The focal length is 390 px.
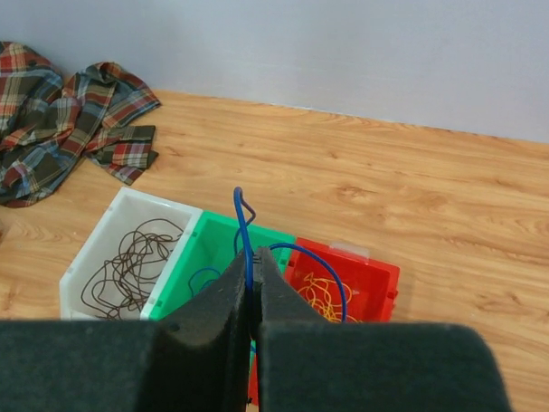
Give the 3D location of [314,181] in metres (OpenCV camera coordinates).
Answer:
(0.060, -0.037, 0.588)

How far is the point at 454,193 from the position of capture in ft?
1.83

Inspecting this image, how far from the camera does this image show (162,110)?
69.0cm

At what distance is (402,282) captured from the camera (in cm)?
49.7

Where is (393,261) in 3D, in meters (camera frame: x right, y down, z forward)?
(0.158, 0.073, 0.514)

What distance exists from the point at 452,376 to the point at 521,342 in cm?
52.0

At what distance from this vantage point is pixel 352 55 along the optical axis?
55.7cm

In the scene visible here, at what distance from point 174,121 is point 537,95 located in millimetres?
555

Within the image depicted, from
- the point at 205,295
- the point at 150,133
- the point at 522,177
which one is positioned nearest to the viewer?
the point at 205,295

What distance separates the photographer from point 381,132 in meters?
0.63

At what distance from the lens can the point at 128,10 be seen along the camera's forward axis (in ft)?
1.93

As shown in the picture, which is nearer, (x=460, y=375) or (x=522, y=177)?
(x=460, y=375)

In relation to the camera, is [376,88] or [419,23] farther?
[376,88]

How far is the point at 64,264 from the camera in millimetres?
545

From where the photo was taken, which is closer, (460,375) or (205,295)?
(460,375)

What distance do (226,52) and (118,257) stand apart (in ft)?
1.15

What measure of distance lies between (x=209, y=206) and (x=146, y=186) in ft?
0.36

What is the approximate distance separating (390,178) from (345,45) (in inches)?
7.95

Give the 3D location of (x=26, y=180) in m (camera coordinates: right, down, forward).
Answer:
(-0.389, -0.040, 0.603)

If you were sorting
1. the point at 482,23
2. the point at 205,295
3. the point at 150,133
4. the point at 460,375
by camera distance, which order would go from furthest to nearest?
the point at 150,133, the point at 482,23, the point at 205,295, the point at 460,375

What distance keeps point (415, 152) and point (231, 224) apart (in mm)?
319

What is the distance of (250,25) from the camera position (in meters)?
0.56

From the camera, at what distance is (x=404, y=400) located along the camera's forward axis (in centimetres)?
3.0
